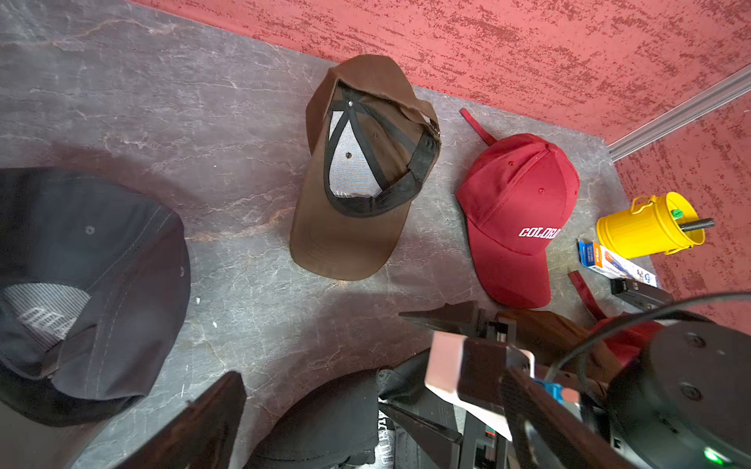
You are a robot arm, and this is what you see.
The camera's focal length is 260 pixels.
In the wrist camera, up or down from the end effector centerline, how far is the brown cap located at (x=374, y=140)? Reply in plain English. A correction of 25 mm up.
Robot self-check: advance 600 mm in gripper direction; still short of the brown cap located at (x=374, y=140)? Answer yes or no. no
